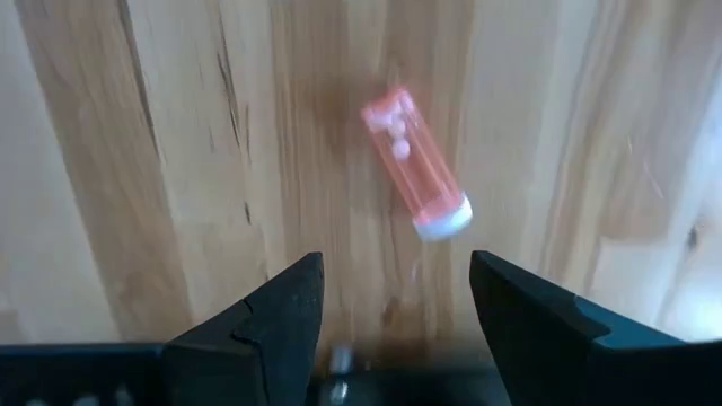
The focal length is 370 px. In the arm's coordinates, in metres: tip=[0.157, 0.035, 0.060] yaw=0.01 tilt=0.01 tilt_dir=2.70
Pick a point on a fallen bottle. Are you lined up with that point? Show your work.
Fallen bottle: at (416, 164)
Where the gripper would land: (391, 188)
Offset right in the image ≈ 0.012 m
Offset up in the image ≈ 0.012 m
Image right, in the arm's axes = (cos(yaw), sin(yaw)) = (cos(0.01), sin(0.01)) = (1.000, 0.010)
Image up, in the arm's axes = (-sin(yaw), cos(yaw)) = (-0.010, 1.000)
Move = offset right · image right + offset up · image up = 0.012 · (1.000, 0.010) + 0.012 · (-0.010, 1.000) = (0.012, 0.012) m
Target = tip + move = (0.157, 0.035) + (0.012, 0.012) = (0.169, 0.047) m
Length of the move = √(0.012² + 0.012²) = 0.017 m
Lined up (within 0.02 m)? 0.017 < 0.02, so yes
